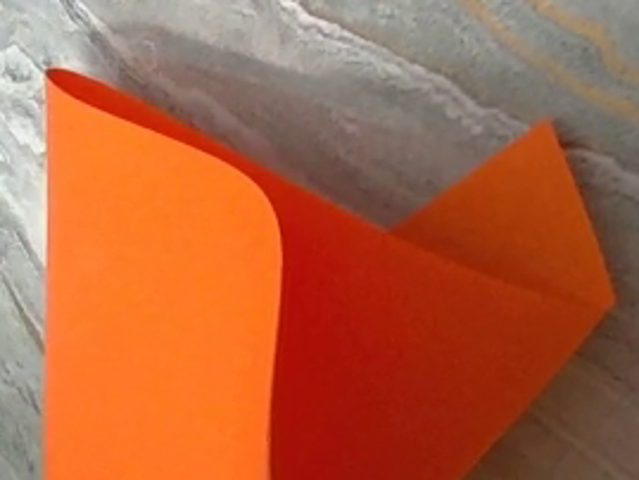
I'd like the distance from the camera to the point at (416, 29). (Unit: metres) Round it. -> The point at (416, 29) has a depth from the camera of 0.09 m.
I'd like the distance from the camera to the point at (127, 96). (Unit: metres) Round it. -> The point at (127, 96) has a depth from the camera of 0.12 m.
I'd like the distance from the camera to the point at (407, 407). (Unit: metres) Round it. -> The point at (407, 407) has a depth from the camera of 0.09 m.
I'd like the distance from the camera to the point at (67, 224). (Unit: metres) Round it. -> The point at (67, 224) has a depth from the camera of 0.13 m.
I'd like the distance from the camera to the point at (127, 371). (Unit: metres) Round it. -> The point at (127, 371) has a depth from the camera of 0.13 m.
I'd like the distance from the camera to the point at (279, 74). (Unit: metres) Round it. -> The point at (279, 74) has a depth from the camera of 0.10 m.
